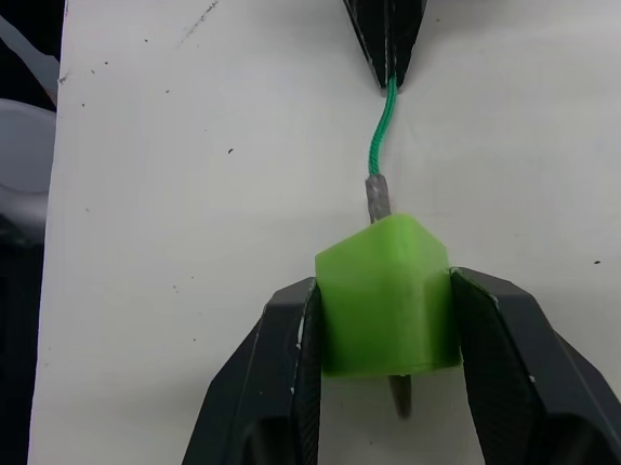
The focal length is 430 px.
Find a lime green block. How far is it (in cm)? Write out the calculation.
Pixel: (383, 280)
Edge pixels: (381, 219), (392, 374)
Apparent size = √((392 - 381)² + (374 - 219)²) = 155 px
Real size ≈ 2.9 cm
Distance = focal length × real size / apparent size = 430 × 2.9 / 155 = 8.0 cm
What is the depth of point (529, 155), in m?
0.11
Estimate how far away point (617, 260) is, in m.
0.10
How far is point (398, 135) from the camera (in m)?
0.11
